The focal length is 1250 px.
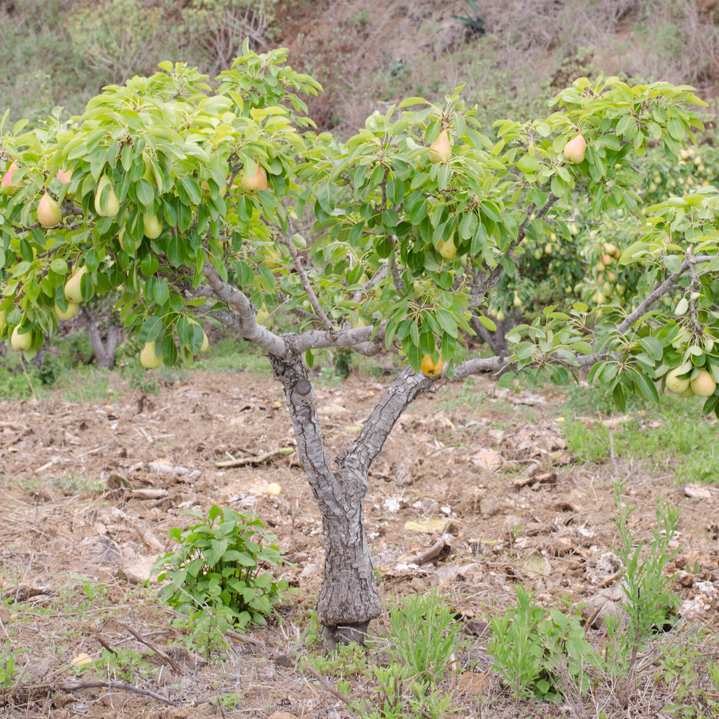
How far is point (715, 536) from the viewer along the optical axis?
22.9 feet

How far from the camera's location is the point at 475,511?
26.3 feet

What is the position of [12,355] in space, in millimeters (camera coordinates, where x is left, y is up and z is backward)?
(4557, 57, -16359)

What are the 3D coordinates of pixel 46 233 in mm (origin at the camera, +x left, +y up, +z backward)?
(971, 391, -3865)

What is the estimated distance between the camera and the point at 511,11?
2602 cm

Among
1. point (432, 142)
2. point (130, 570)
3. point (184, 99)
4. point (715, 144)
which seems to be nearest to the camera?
point (432, 142)

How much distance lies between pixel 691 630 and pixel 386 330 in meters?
1.94

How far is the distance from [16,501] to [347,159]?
17.2 feet

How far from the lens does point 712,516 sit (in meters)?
7.39

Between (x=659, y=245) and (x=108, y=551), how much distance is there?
13.1ft

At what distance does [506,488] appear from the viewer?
864 centimetres

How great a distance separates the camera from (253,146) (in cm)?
324

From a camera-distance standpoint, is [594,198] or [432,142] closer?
[432,142]

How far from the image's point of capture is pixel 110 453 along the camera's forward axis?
10031mm

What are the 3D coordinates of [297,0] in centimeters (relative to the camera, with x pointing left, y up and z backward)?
(146, 849, -2952)

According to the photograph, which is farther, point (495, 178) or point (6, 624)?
point (6, 624)

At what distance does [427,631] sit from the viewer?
416 centimetres

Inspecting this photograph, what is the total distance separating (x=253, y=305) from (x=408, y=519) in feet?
12.1

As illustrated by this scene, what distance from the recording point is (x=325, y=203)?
359 centimetres

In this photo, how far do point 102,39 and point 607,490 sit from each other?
64.0 feet

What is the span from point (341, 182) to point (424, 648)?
5.10 ft

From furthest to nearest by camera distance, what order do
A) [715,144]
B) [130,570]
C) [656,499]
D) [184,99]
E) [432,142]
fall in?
[715,144] > [656,499] > [130,570] > [184,99] > [432,142]

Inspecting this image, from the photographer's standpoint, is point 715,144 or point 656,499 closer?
point 656,499
